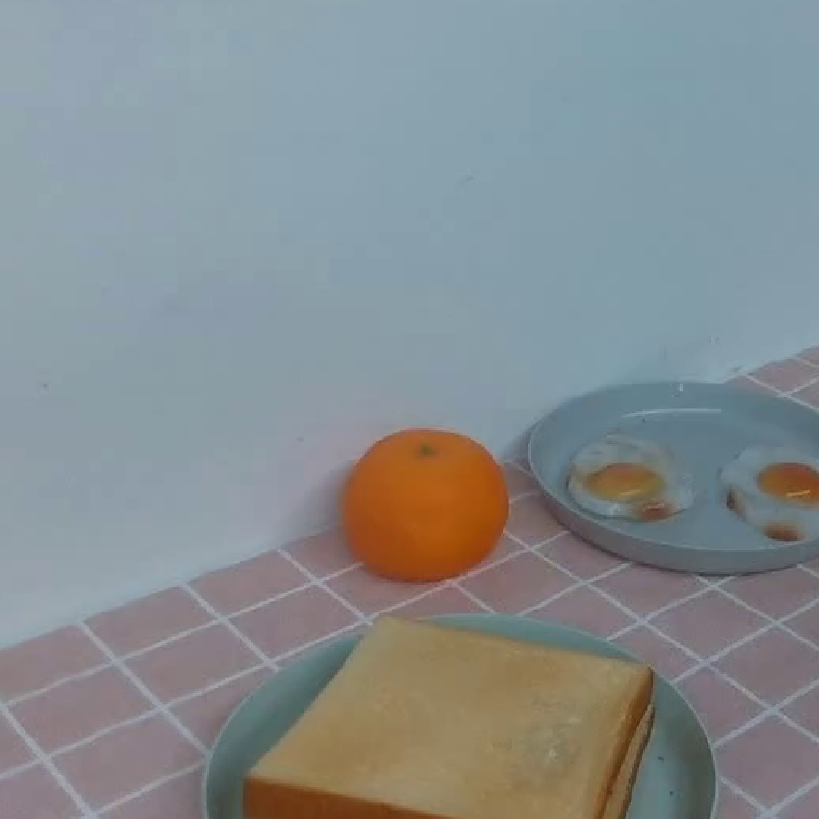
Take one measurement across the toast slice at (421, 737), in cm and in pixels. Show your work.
Real size: about 12.0 cm
Edge pixels: (301, 716), (620, 772)
Apparent size = sqrt((620 - 301)^2 + (772 - 716)^2) = 324 px
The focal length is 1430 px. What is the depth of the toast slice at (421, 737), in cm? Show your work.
Depth = focal length * real size / apparent size = 1430 * 12.0 / 324 = 53.0 cm
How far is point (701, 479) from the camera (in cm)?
80.4
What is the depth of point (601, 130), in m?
0.77
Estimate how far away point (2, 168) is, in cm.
55.5
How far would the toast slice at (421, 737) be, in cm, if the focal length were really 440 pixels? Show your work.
Depth = focal length * real size / apparent size = 440 * 12.0 / 324 = 16.3 cm
